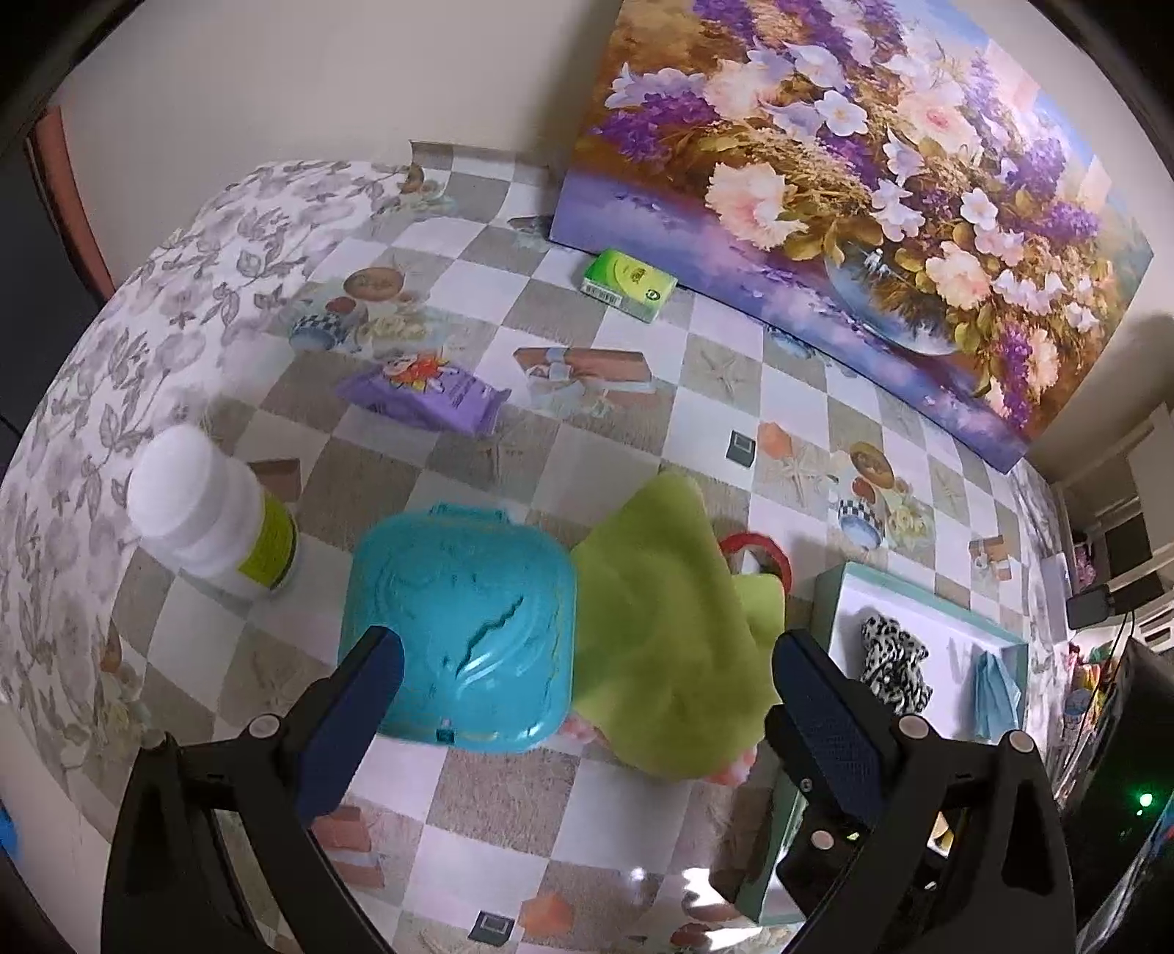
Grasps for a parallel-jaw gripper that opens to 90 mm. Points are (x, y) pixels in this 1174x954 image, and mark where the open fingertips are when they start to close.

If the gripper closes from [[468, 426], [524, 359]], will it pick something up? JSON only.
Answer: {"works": false, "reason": "finger_hits_object"}

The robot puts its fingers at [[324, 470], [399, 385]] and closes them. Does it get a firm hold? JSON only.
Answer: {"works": false, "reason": "finger_hits_object"}

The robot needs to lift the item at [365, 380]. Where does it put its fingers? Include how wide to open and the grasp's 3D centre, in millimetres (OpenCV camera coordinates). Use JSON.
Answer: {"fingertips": [[403, 444], [450, 356]], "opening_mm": 71, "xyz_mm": [-97, -66, 261]}

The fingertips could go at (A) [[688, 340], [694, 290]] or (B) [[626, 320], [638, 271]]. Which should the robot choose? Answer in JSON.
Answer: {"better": "B", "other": "misses"}

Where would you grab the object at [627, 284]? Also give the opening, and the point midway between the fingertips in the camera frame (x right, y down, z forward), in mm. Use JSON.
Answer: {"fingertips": [[576, 274], [679, 302]], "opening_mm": 89, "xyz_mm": [36, -177, 337]}

